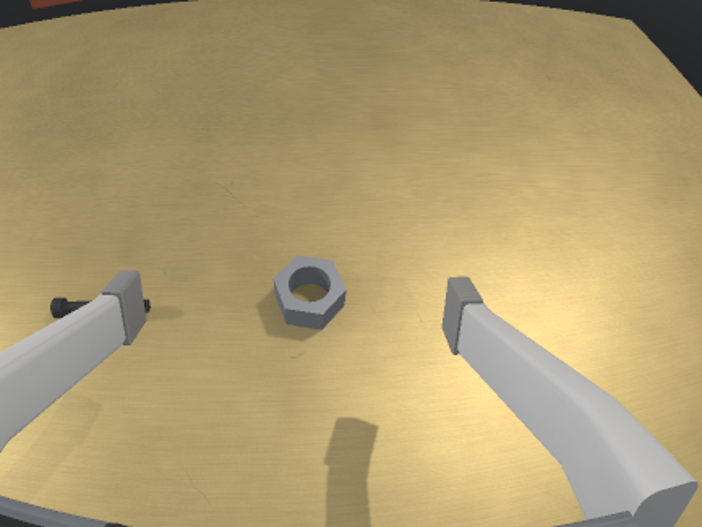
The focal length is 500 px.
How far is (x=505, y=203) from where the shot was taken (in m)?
0.25

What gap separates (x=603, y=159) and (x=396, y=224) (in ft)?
0.49

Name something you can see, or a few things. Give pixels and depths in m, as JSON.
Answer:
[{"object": "nut", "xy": [315, 276], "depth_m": 0.207}]

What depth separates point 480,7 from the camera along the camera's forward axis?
38.1cm

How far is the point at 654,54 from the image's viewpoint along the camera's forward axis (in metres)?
0.37

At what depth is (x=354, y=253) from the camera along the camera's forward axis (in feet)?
0.73

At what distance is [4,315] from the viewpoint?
188 mm

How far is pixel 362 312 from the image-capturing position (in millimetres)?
207

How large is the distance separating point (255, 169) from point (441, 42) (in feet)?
0.61

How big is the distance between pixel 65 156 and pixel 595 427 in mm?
282

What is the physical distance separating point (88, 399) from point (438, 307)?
0.492 feet

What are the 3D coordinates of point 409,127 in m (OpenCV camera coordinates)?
(0.034, -0.078, 0.277)

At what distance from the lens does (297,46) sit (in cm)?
32.1

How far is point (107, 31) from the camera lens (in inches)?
12.94

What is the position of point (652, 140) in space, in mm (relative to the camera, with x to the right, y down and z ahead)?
(211, -80, 293)
